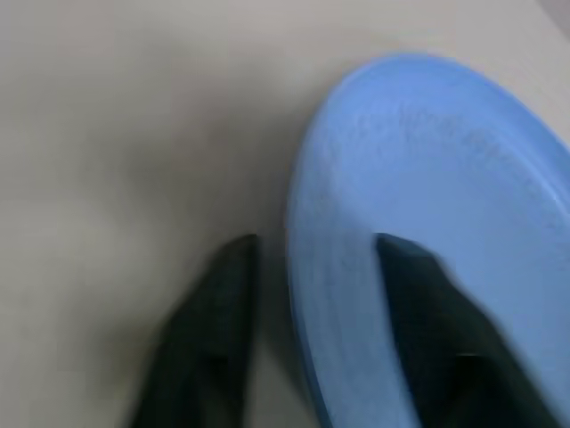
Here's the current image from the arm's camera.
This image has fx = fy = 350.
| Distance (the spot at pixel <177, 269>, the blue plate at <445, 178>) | 13.6 cm |
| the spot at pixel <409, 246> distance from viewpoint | 9.5 cm |
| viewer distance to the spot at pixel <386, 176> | 14.6 cm |
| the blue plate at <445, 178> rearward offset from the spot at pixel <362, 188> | 3.3 cm |
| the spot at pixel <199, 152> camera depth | 10.3 cm |
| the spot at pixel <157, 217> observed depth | 9.1 cm |
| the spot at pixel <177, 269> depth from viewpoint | 8.6 cm |
